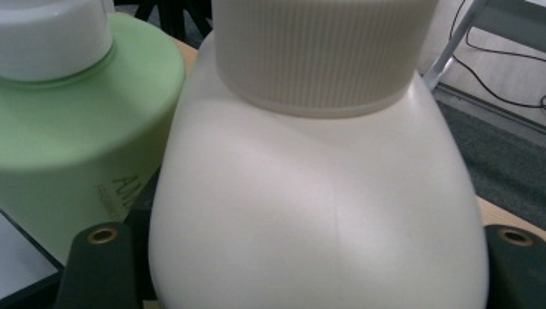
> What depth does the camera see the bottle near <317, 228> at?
Roughly 2.3 in
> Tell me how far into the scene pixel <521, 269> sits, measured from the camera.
Roughly 2.7 in
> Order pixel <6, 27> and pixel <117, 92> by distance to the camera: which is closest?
Pixel <6, 27>
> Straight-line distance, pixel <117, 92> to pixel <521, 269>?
Roughly 4.3 in
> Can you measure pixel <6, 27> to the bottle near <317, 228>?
Roughly 3.4 in
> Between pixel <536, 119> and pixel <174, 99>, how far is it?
Roughly 68.5 in
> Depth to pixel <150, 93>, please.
Roughly 3.9 in
